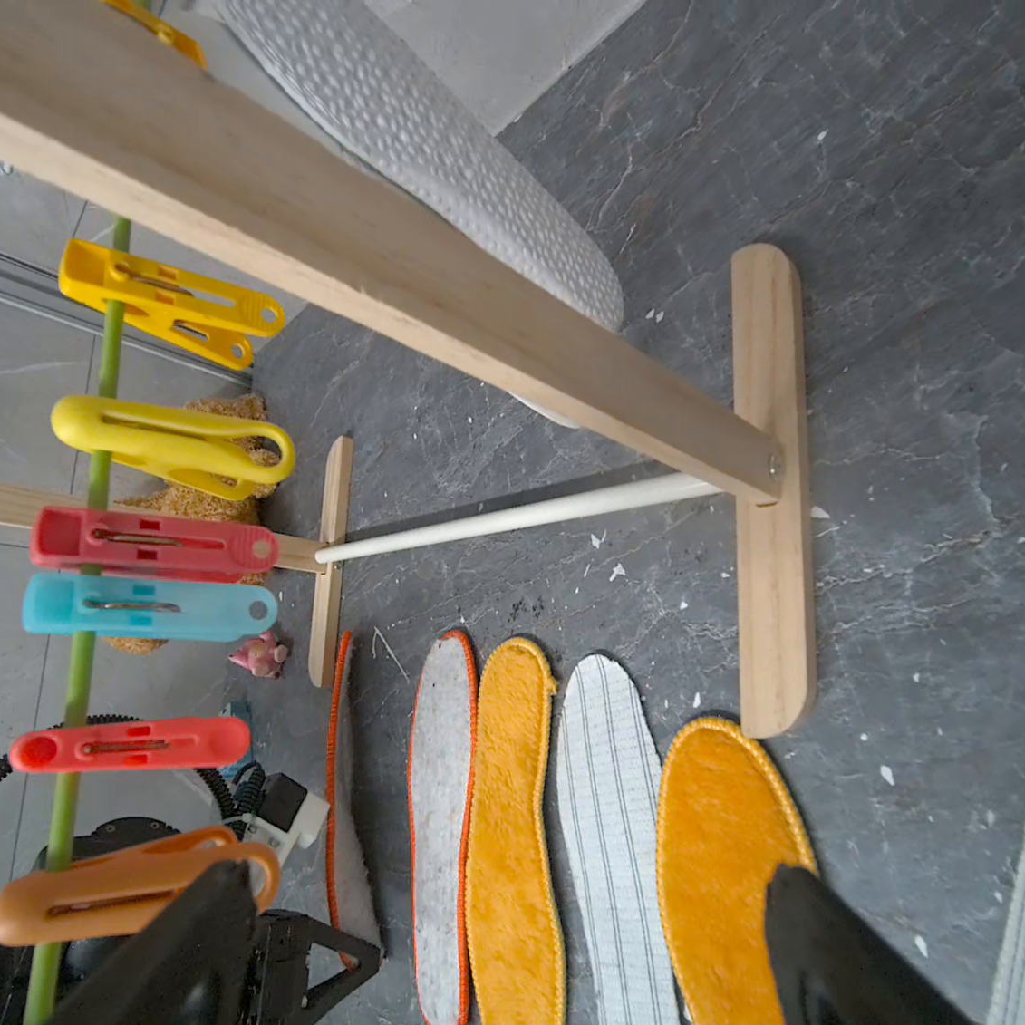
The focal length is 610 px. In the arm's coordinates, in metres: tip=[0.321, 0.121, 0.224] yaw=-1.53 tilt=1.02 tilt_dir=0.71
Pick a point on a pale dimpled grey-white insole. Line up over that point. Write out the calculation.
Pale dimpled grey-white insole: at (431, 159)
Where the gripper would land: (899, 796)
Offset right in the image ≈ -0.100 m
Offset up in the image ≈ 0.238 m
Image right, in the arm's axes = (cos(yaw), sin(yaw)) = (cos(-1.53), sin(-1.53)) = (0.041, -0.999)
Image up, in the arm's axes = (-sin(yaw), cos(yaw)) = (0.999, 0.041)
Move = offset right × image right + offset up × image up = -0.100 × (0.041, -0.999) + 0.238 × (0.999, 0.041) = (0.234, 0.110) m
New position = tip + move = (0.321, 0.121) + (0.234, 0.110) = (0.555, 0.231) m
Distance to move = √(0.234² + 0.110²) = 0.259 m
Already lined up (within 0.02 m)? 0.259 ≥ 0.02, so no
